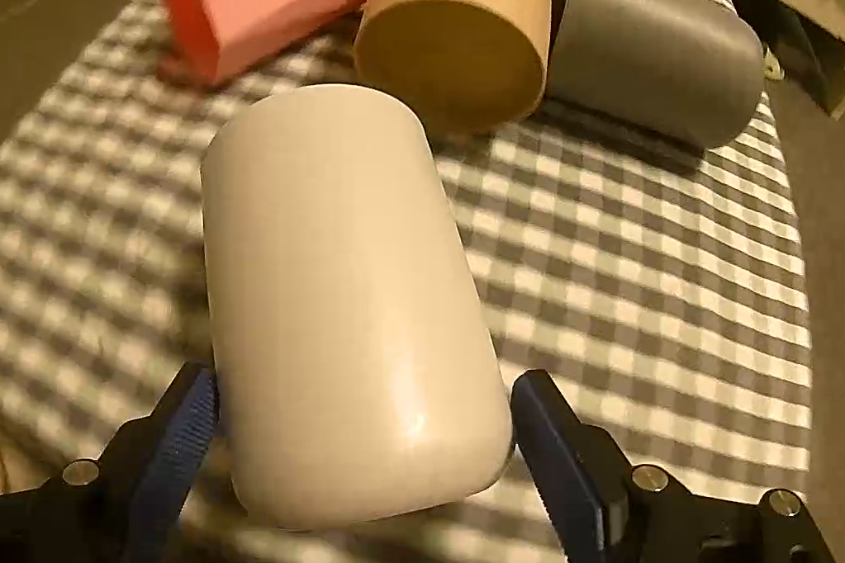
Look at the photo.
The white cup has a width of 62 mm.
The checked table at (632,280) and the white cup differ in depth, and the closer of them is the white cup.
